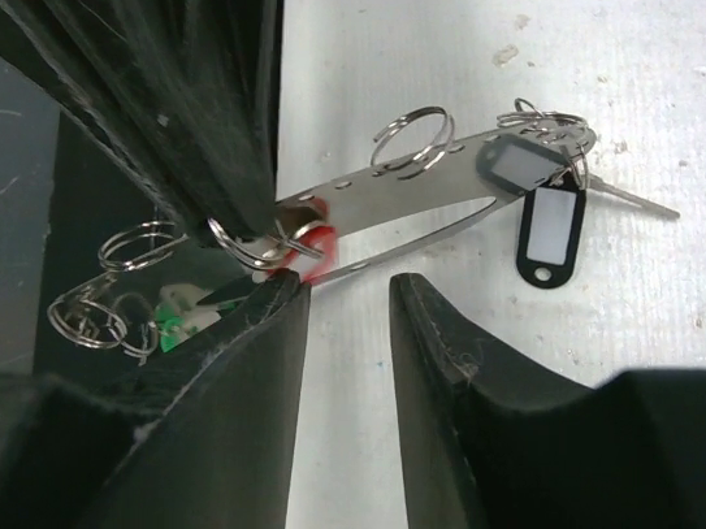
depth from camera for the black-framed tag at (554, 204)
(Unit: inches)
8.8

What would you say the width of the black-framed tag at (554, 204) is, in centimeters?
2.3

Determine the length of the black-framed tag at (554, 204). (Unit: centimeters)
4.1

